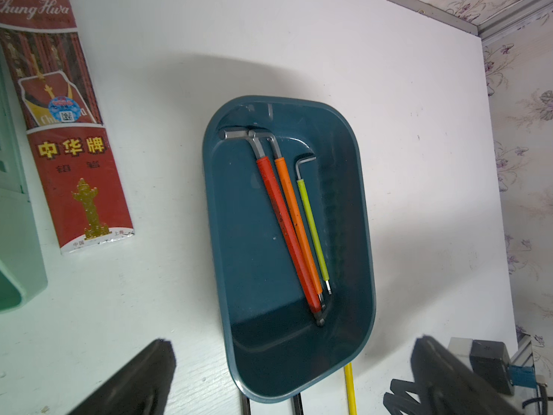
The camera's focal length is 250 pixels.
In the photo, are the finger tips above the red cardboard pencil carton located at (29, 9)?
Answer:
No
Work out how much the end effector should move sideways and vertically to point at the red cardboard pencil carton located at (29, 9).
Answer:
192 millimeters left, then 125 millimeters up
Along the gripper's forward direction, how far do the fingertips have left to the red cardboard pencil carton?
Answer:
Approx. 162 millimeters
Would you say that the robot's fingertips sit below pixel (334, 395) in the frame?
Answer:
No
